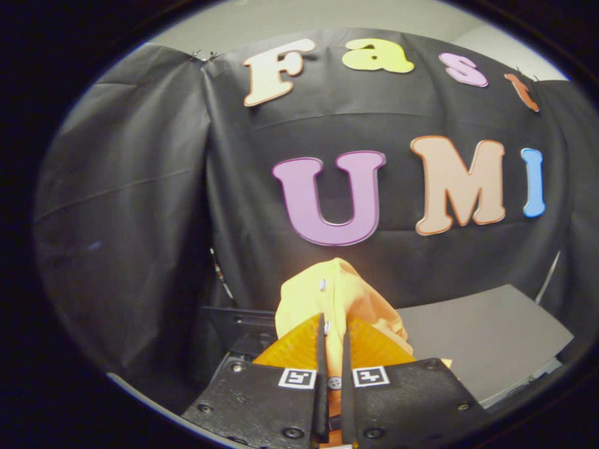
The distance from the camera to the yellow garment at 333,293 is 14.3 cm.
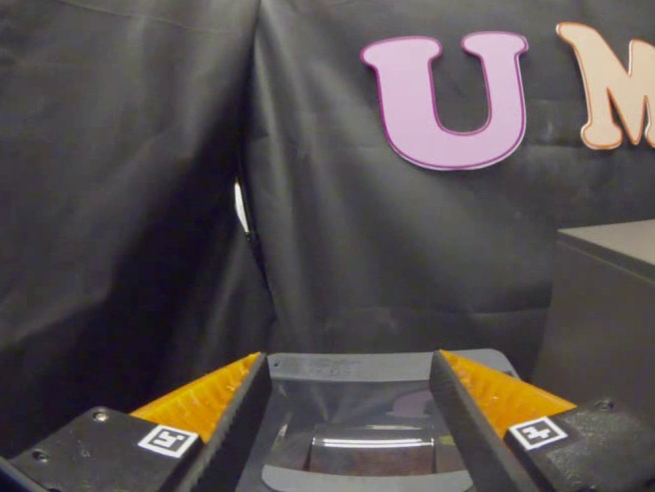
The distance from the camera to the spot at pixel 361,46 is 51.9 cm.
